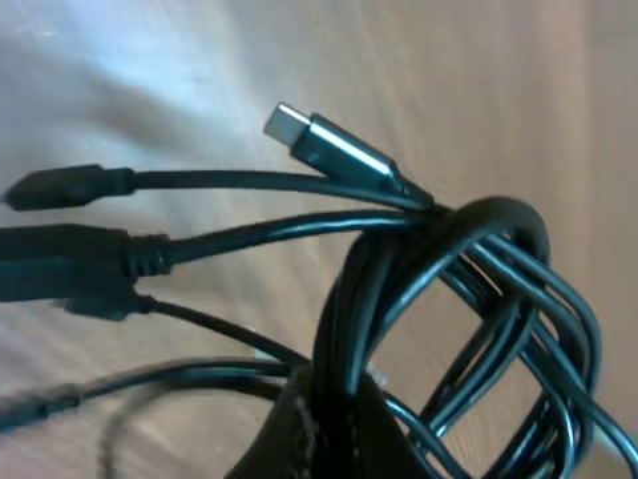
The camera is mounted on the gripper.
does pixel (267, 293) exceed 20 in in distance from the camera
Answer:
No
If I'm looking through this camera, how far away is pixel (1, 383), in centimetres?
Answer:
24.1 cm
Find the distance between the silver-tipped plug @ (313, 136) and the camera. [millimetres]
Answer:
97 mm
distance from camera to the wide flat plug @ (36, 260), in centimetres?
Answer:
11.2 cm
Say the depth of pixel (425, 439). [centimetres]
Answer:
12.6 cm
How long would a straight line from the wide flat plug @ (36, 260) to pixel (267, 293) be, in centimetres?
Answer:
20.8 cm
